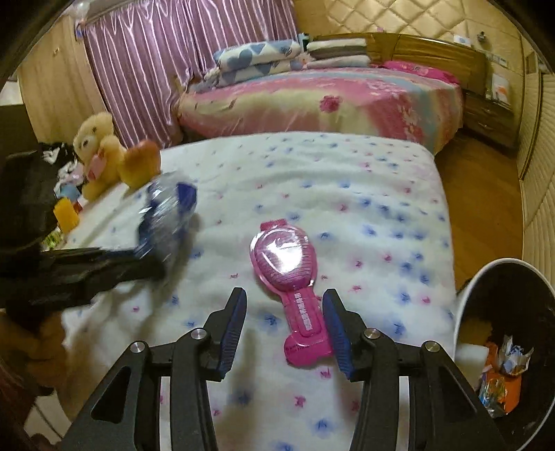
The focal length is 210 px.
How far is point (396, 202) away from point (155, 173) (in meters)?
0.35

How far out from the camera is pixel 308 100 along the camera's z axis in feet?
1.63

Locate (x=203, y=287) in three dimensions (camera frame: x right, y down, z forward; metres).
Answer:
(-0.057, 0.035, 0.144)

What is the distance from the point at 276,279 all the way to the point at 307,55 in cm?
189.9

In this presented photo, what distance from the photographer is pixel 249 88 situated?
779mm

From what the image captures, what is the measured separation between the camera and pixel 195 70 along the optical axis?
1.53m

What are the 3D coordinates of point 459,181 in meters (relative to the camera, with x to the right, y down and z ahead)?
(0.916, -0.295, 0.791)

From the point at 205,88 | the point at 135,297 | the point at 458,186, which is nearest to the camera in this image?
the point at 135,297

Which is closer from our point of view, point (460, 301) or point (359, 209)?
point (460, 301)

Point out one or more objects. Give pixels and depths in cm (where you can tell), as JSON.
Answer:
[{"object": "pink bed", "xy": [330, 100], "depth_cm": 45.3}, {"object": "pink brush-shaped packet", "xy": [284, 257], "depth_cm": 13.2}, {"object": "white flowered blanket", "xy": [364, 194], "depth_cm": 17.4}, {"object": "yellow plush toy", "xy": [104, 152]}]

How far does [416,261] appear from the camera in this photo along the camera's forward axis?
0.12m

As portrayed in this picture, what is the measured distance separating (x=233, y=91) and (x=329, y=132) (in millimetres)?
700

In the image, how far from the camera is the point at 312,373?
9.3 cm

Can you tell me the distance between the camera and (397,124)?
476 mm

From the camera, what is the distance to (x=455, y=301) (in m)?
0.10

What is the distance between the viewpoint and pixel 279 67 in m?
1.20

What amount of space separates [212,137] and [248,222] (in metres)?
1.06
